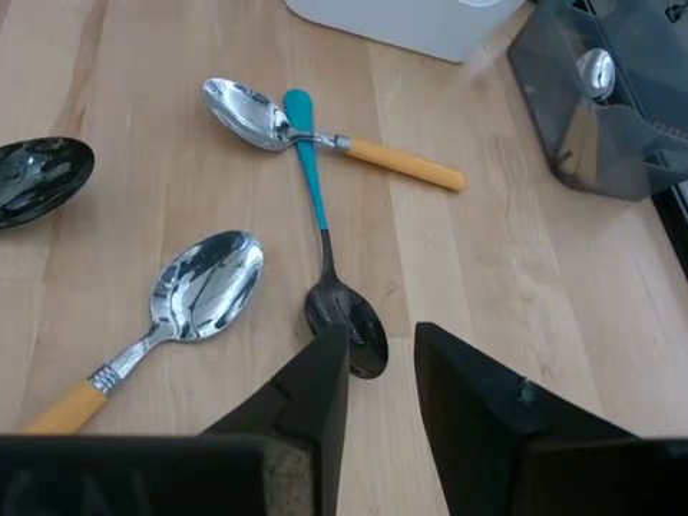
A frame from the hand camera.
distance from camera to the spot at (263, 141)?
27.6cm from the camera.
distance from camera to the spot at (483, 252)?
32.7cm from the camera.
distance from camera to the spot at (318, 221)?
27.5cm from the camera.
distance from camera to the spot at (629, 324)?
35.9cm from the camera.
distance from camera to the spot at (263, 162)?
28.2cm from the camera.
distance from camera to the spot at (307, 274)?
26.0cm from the camera.
